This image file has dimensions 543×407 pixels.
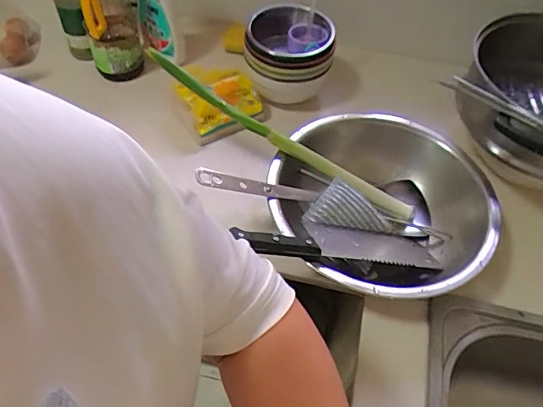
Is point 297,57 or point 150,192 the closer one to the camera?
point 150,192

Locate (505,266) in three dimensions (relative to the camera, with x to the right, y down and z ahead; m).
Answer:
(0.379, 0.102, 0.750)

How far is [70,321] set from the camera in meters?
0.211

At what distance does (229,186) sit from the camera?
22.40 inches

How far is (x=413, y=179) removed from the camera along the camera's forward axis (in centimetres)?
69.3

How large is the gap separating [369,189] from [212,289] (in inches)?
16.79

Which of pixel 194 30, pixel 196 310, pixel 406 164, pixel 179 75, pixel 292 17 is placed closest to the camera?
pixel 196 310

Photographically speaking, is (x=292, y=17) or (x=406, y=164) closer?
(x=406, y=164)

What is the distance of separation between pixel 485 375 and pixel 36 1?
100.8 cm

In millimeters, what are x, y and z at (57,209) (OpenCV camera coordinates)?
(-97, 3, 210)

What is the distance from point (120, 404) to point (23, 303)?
0.076 meters

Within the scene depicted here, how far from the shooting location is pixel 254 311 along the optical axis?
0.305 metres

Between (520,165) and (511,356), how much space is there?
0.850 ft

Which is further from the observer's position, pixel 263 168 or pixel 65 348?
pixel 263 168

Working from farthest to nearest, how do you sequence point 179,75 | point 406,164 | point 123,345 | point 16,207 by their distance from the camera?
1. point 406,164
2. point 179,75
3. point 123,345
4. point 16,207

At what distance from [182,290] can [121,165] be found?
7.8cm

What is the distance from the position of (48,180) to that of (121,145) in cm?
5.6

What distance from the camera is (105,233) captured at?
0.749 feet

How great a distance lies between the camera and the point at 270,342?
31.1cm

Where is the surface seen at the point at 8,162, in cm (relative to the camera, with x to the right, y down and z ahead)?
(-11.0, -1.7, 19.3)

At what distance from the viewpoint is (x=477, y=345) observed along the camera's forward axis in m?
0.615

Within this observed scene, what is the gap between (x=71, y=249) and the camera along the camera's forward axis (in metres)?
0.214

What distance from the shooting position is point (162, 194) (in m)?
0.260
